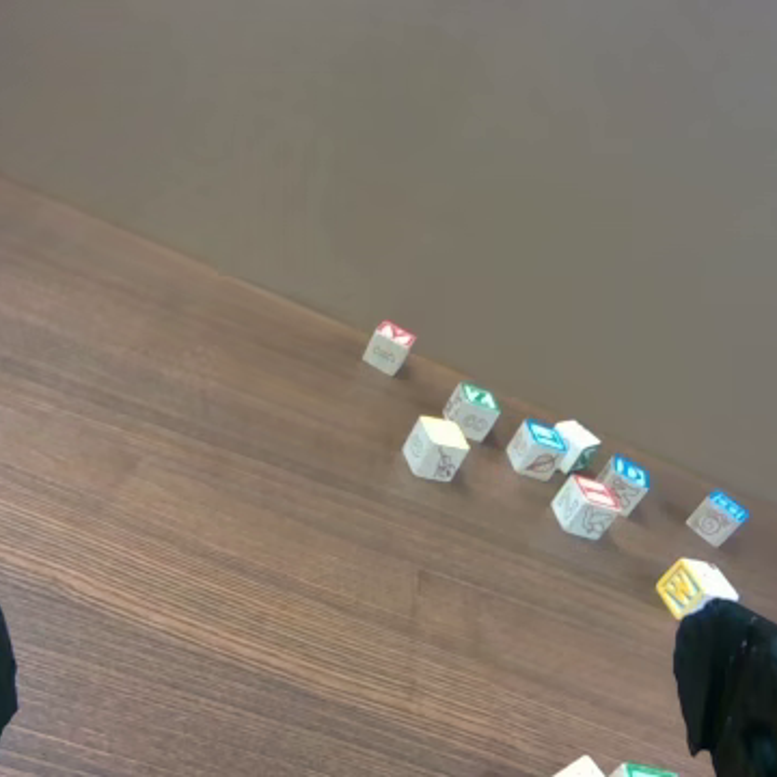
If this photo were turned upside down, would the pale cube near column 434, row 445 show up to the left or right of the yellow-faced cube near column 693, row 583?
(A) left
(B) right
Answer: B
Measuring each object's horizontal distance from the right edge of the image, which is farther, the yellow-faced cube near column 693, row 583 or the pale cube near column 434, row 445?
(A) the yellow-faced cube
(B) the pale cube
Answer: B
